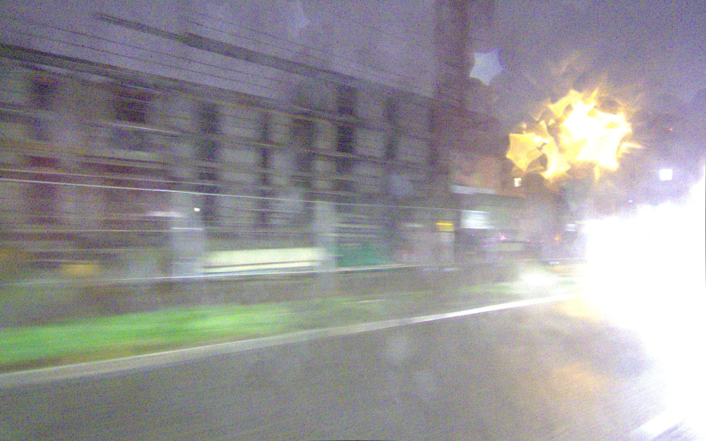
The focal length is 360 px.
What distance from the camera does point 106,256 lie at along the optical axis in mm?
14188

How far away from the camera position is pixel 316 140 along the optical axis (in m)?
19.9

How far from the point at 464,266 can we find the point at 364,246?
3.58m

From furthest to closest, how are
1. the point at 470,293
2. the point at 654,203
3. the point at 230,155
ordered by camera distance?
1. the point at 654,203
2. the point at 230,155
3. the point at 470,293

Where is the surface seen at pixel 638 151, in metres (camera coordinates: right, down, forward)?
(40.00, -9.69, 51.27)

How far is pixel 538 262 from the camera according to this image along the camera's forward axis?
14469mm

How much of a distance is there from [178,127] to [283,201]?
233 inches

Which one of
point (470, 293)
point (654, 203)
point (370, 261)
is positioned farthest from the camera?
point (654, 203)

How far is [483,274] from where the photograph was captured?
10.8 meters

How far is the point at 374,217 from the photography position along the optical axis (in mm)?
17558

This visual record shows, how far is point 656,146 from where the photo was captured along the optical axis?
50.5m

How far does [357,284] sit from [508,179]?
6104 cm

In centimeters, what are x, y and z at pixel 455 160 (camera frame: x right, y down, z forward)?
(480, -289, 1737)

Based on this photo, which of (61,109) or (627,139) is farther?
(627,139)

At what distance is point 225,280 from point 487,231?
430 inches

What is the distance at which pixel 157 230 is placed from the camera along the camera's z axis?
18.4m

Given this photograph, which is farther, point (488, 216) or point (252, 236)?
point (252, 236)

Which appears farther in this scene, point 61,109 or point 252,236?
point 252,236

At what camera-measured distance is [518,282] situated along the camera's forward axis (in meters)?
9.23

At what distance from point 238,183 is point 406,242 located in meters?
9.06

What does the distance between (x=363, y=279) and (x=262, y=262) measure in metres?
2.98

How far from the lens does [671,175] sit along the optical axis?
4907cm

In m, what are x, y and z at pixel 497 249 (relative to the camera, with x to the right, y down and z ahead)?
(7.22, 1.27, 18.41)
